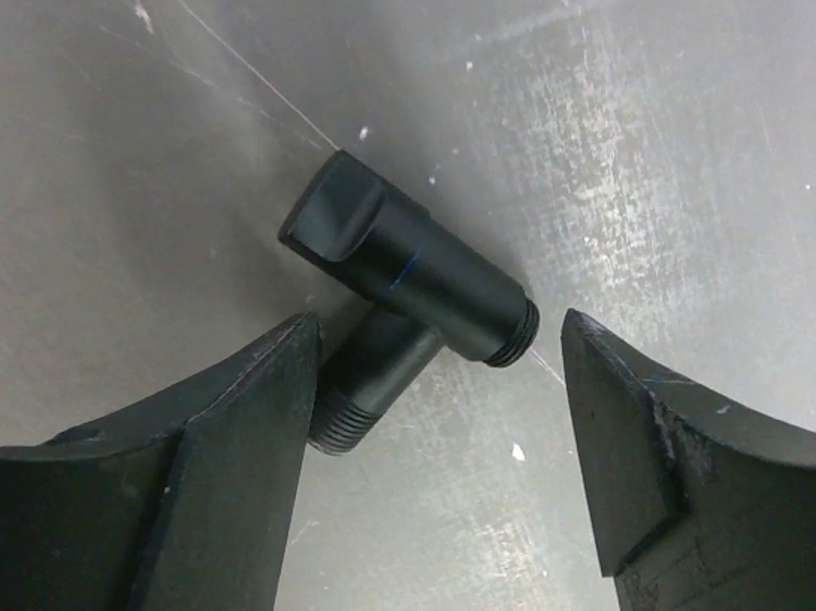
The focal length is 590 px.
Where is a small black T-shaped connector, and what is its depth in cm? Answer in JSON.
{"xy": [438, 296], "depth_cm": 13.3}
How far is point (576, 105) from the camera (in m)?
0.145
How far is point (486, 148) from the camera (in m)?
0.145
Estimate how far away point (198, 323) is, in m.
0.147
